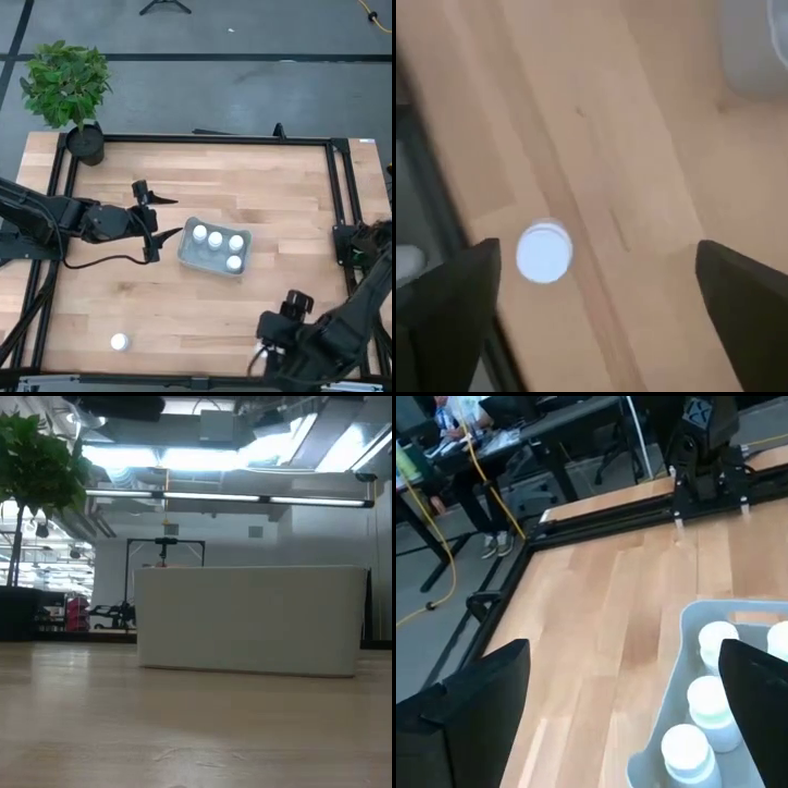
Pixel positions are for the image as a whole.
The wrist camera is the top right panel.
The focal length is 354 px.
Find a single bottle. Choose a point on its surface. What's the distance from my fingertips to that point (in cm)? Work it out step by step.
Where the fingertips would meet: pixel (599, 255), depth ≈ 10.9 cm
Single bottle: pixel (543, 252), depth ≈ 23.3 cm
Ahead = object depth - fingertip depth = 23.3 - 10.9 = 12.4 cm
Right of the fingertips ≈ -2.5 cm
Down from the fingertips ≈ 2.0 cm
Distance = sqrt(ahead^2 + right^2 + down^2) = sqrt(12.4^2 + (-2.5)^2 + 2.0^2) = 12.8 cm
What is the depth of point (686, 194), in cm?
30.4
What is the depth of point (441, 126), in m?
0.307
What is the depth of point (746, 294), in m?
0.079
